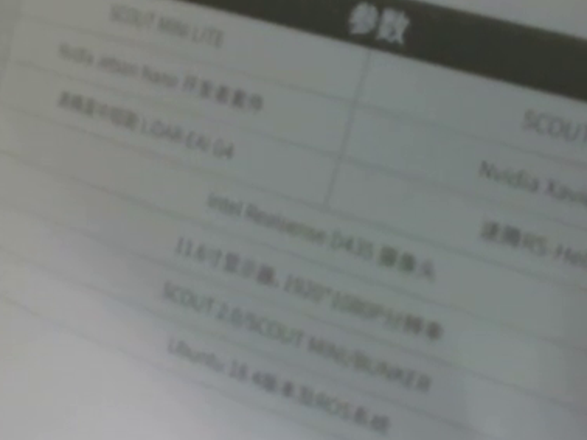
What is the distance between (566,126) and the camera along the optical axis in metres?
0.124

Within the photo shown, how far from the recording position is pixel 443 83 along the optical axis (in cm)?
13.0

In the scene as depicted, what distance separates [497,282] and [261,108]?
0.043 meters

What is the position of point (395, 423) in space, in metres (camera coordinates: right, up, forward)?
(0.014, -0.028, 0.129)

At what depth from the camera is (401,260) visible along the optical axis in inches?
5.15

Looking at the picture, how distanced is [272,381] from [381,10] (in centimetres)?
5.5

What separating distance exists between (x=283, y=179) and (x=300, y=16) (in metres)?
0.024

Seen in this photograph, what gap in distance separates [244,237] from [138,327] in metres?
0.023

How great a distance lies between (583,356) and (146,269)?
0.067 meters

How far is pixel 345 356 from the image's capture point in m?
0.133

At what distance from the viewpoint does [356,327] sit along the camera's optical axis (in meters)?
0.132

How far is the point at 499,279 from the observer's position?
12.5 cm

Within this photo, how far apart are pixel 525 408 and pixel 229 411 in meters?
0.044

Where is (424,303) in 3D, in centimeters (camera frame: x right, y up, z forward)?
(1.8, -1.2, 12.9)

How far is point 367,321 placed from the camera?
132 millimetres

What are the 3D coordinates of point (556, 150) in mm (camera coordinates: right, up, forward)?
(35, 9, 124)

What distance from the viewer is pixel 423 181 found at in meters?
0.130

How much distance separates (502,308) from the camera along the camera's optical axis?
0.410 ft
